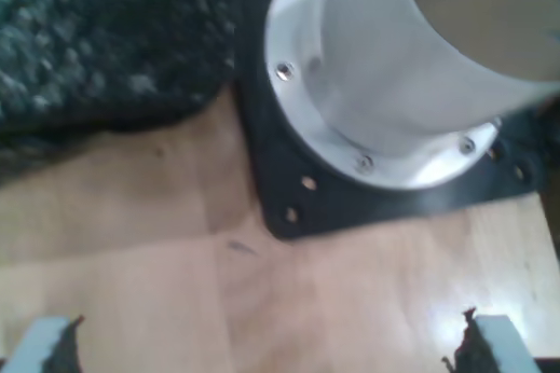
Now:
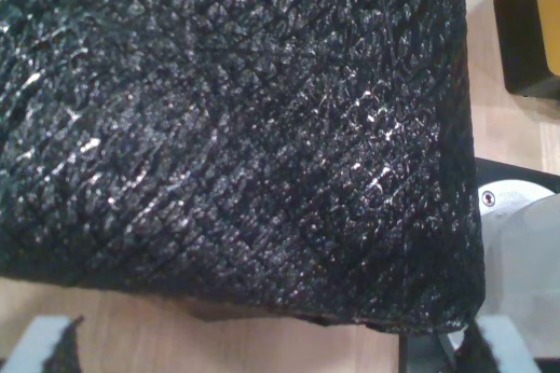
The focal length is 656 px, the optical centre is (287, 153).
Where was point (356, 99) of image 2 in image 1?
out of view
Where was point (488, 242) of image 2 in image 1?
[319, 16]
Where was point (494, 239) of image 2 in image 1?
[323, 10]
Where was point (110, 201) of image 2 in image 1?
out of view
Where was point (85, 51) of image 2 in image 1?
out of view
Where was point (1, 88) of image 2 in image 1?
out of view
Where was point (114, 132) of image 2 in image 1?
out of view
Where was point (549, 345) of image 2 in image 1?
[373, 100]
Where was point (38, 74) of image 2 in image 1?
out of view
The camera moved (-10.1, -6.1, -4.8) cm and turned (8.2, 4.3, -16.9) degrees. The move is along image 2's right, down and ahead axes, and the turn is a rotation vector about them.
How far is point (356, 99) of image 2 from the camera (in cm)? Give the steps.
In image 1: out of view, so can't triangulate
Depth ≈ 25.2 cm
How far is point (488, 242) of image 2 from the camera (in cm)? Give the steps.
In image 1: (319, 16)
Lens distortion: small
With the camera's turn undone = (319, 16) rotated by (-8.2, -4.3, 16.9) degrees = (294, 118)
Parallax in x = 294 − 488 = -194 px
Pixels from centre = 294 − 287 = 7 px
Depth = (focal length × move right − pixels from centre × move ahead) ÷ parallax = (656 × (-10.1) − 7 × (-4.8)) ÷ (-194) = (-6625.6 − (-33.6)) ÷ (-194) = -6592 ÷ (-194) = 34.0 cm
